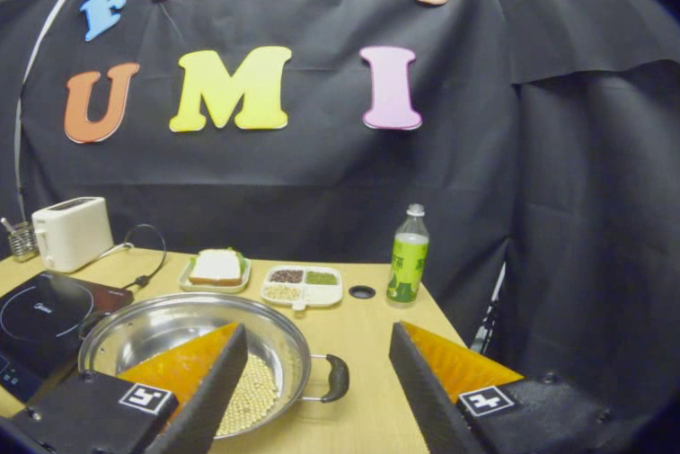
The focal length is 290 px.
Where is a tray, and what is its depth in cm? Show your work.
Pixel: (313, 294)
Edge pixels: (261, 286), (341, 286)
Size in pixels = 341 - 261 = 80 px
True size ~ 16.0 cm
Depth = focal length * true size / size in pixels = 290 * 16.0 / 80 = 58.0 cm
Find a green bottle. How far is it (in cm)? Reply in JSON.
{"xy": [409, 252], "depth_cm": 47.5}
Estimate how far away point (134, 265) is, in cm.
60.2
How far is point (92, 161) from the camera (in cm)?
71.3
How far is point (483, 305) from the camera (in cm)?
87.6
